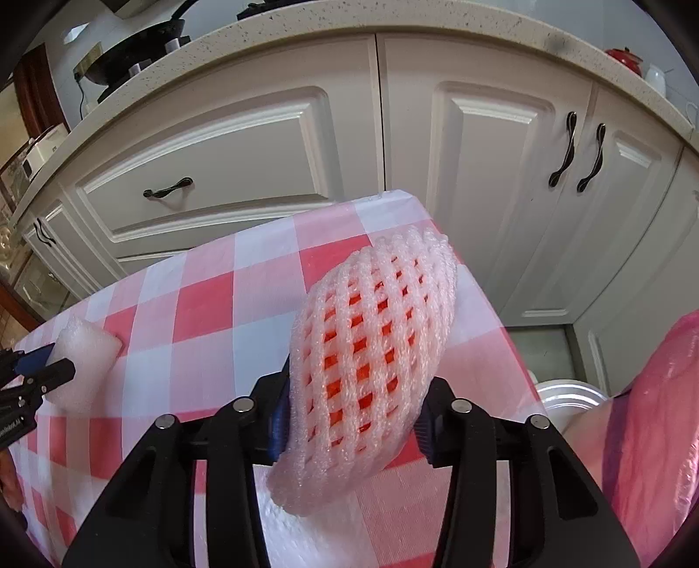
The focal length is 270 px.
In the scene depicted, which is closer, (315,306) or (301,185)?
(315,306)

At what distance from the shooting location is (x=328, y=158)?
0.336 metres

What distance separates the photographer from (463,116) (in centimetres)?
26.2

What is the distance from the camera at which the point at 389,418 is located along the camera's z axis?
0.079 meters

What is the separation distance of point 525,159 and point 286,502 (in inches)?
17.08

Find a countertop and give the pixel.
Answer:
(305,26)

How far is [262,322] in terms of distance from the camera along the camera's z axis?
7.00 inches

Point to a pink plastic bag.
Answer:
[655,428]

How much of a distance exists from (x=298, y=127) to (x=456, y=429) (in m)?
0.351

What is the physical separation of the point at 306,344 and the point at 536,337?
878 millimetres

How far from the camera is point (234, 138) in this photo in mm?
306

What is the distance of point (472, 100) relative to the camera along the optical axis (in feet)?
0.798

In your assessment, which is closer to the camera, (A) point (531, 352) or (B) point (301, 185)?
(B) point (301, 185)

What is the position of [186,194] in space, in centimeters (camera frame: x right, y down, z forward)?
(-28.7, -16.3, 38.5)

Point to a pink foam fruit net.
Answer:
[371, 349]

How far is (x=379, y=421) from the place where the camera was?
7.7cm

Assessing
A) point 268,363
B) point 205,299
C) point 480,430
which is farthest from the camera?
point 205,299

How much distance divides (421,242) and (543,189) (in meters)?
0.370

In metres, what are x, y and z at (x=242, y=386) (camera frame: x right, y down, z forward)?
(-0.068, 0.061, 0.151)

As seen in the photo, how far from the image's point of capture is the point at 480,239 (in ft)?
1.415
